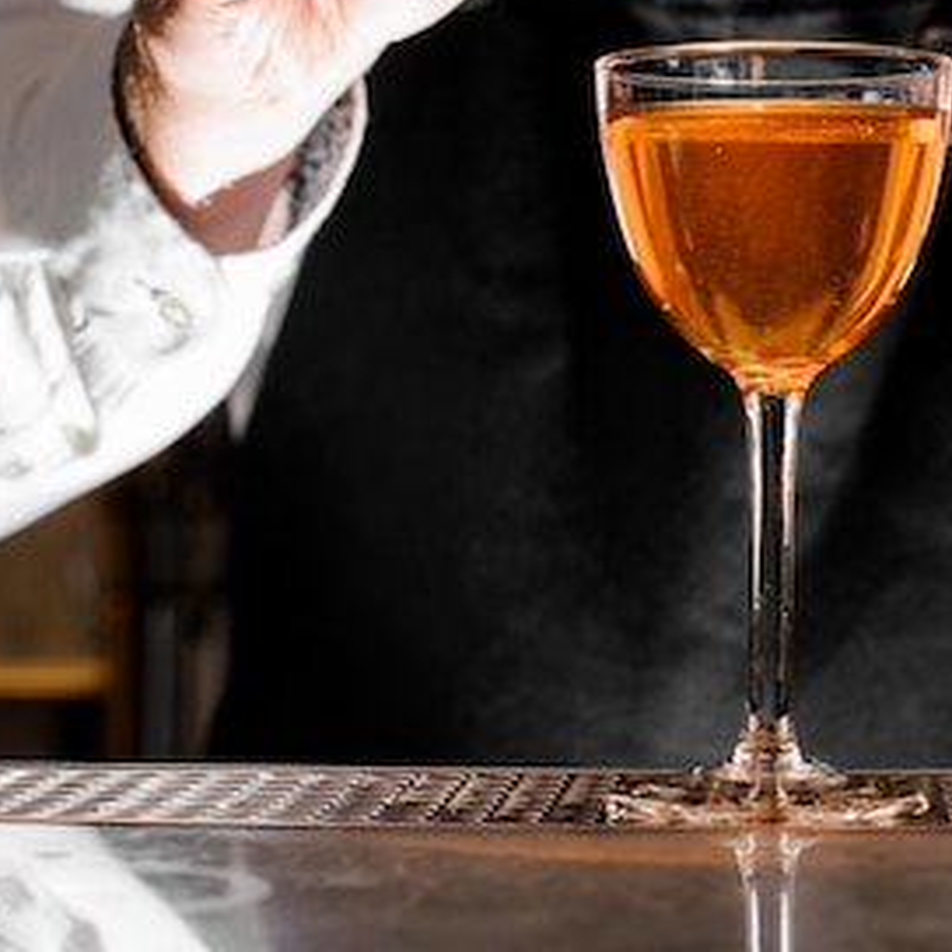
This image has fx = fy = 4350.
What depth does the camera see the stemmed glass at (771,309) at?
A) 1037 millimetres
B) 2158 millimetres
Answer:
A
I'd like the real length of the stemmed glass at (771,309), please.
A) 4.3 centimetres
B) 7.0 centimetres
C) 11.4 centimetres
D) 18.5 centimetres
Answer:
D
